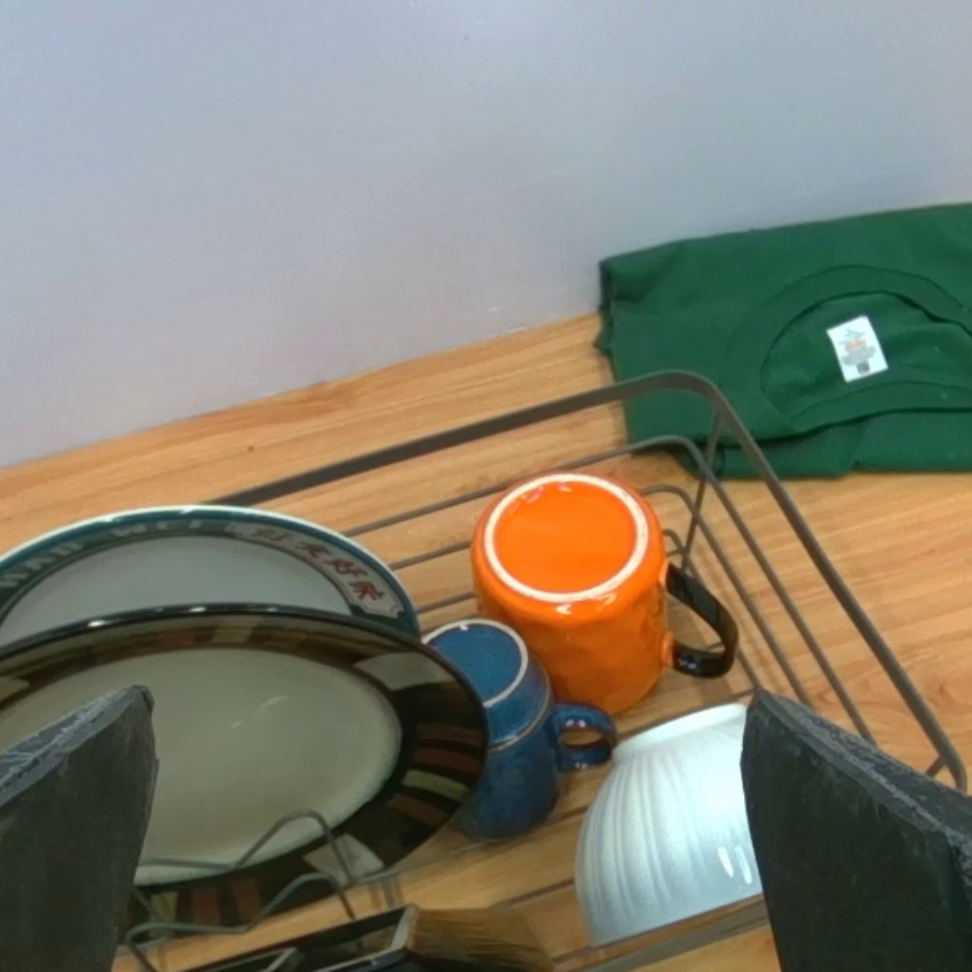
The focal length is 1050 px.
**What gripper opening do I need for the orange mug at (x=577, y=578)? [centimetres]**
7.0 centimeters

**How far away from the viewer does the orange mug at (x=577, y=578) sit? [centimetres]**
43.9 centimeters

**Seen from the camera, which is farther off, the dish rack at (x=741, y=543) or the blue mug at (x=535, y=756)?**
the dish rack

